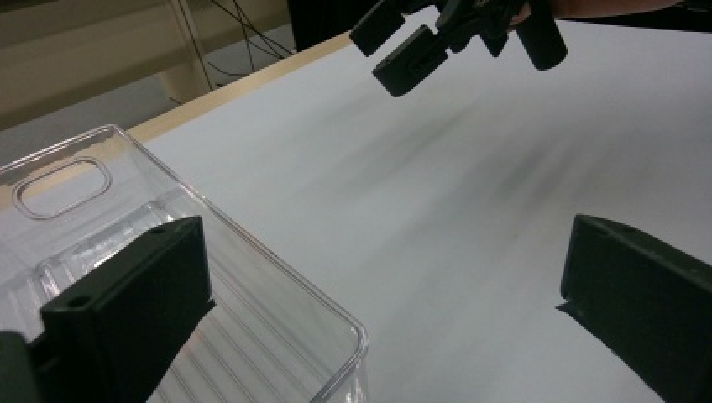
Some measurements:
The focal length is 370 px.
Prompt: Let me know the depth of the spot at column 242, row 59. Tell me briefly.
Response: Maybe 143.1 centimetres.

Prompt: Report the depth value at the spot at column 417, row 44. Answer in a sentence.
Response: That's 20.6 centimetres.

Prompt: How far apart, point to point, are the spot at column 242, row 59 and the spot at column 130, row 220? Answer in a sentence.
Response: The distance is about 130.2 centimetres.

Prompt: What's the camera's distance to the spot at column 596, row 198? Tell me briefly.
Response: Looks like 27.3 centimetres.

Prompt: Checking: how far is the spot at column 526, row 252 from my camera right now? Answer in a sentence.
Response: The camera is 24.0 centimetres from the spot at column 526, row 252.

Prompt: Depth reading at the spot at column 130, row 220? Answer in a sentence.
Response: It's 29.4 centimetres away.

Prompt: From where this photo was taken, how far away is the spot at column 410, row 106? Answer in a sentence.
Response: The depth is 40.0 centimetres.

Prompt: depth of the spot at column 642, row 131
Tell me briefly.
Response: 33.4 centimetres from the camera.

